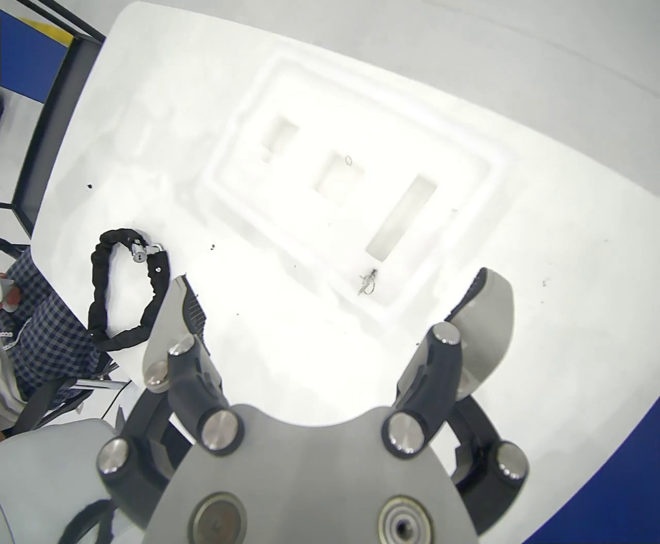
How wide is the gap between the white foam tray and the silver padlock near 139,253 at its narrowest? 0.151 m
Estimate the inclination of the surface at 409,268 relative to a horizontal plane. 5°
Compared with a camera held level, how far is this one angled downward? 74°
